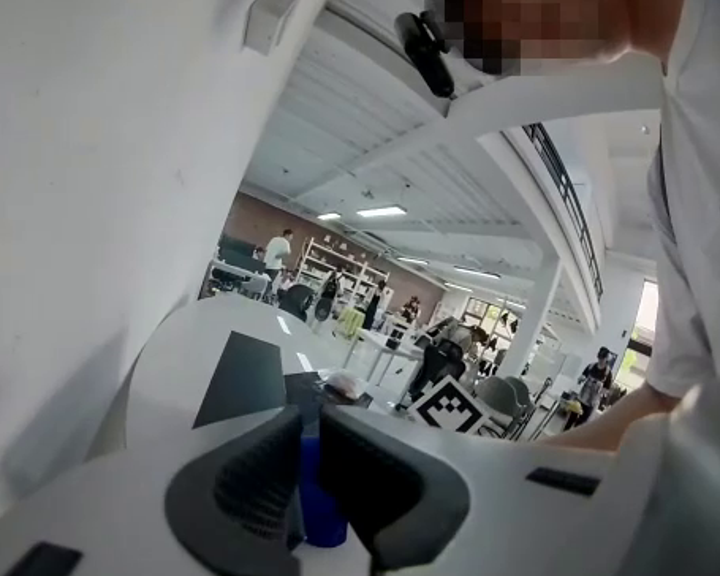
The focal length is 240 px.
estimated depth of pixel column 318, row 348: 810 mm
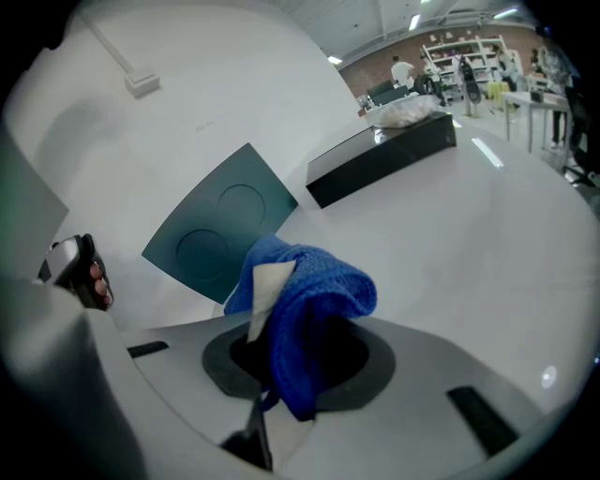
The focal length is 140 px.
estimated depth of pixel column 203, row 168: 324 mm
